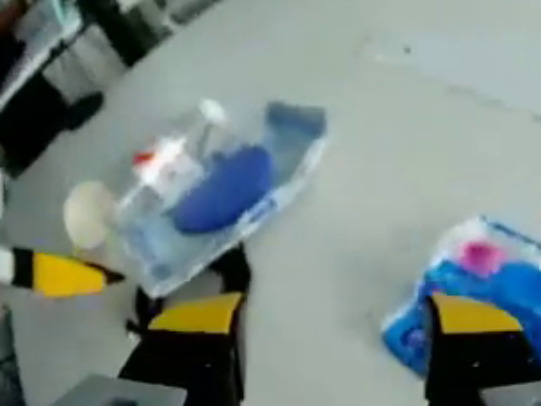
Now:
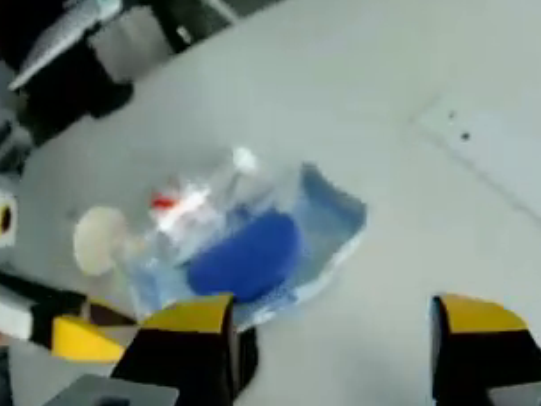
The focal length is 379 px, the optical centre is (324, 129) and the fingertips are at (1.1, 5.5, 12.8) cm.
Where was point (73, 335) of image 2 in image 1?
[56, 269]
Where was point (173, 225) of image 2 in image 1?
[155, 178]
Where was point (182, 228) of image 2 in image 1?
[164, 181]
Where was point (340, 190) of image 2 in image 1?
[303, 108]
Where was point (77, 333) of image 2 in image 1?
[60, 266]
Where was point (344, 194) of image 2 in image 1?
[306, 110]
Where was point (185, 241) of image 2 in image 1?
[169, 192]
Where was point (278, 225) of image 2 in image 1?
[250, 157]
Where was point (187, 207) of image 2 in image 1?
[166, 158]
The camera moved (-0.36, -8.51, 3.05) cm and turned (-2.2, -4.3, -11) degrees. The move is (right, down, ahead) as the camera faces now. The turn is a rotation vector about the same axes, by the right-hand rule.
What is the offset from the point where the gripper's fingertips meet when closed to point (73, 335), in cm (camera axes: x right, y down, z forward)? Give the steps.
In image 1: (56, 269)
Lens distortion: too large to triangulate
Depth by eye ≈ 17.0 cm
Right of the camera ≈ -15.6 cm
Down from the camera ≈ 12.8 cm
Offset = (right, down, depth) - fingertips = (-15.6, 12.8, 17.0) - (1.1, 5.5, 12.8) = (-16.7, 7.3, 4.2) cm
Between the fingers? no
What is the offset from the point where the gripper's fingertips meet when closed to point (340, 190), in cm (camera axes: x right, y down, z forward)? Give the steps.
In image 1: (303, 108)
Lens distortion: small
Corrected for the turn = (303, 108) rotated by (2.2, 4.3, 11) degrees = (337, 93)
Parallax in y = 93 - 190 = -97 px
Pixels from centre = 93 - 129 = -36 px
Depth = (focal length · move down - pixels from centre · move ahead) / parallax = (379 · (-8.51) - (-36) · 3.05) / (-97) = (-3225.29 - (-109.8)) / (-97) = -3115.49 / (-97) = 32.1 cm
Right of the camera = (x - centre x) · depth / focal length = (340 - 324) · 32.1 / 379 = 1.4 cm
Down from the camera = (y - centre y) · depth / focal length = (190 - 129) · 32.1 / 379 = 5.2 cm
Offset = (right, down, depth) - fingertips = (1.4, 5.2, 32.1) - (1.1, 5.5, 12.8) = (0.3, -0.3, 19.3) cm
Between the fingers? no
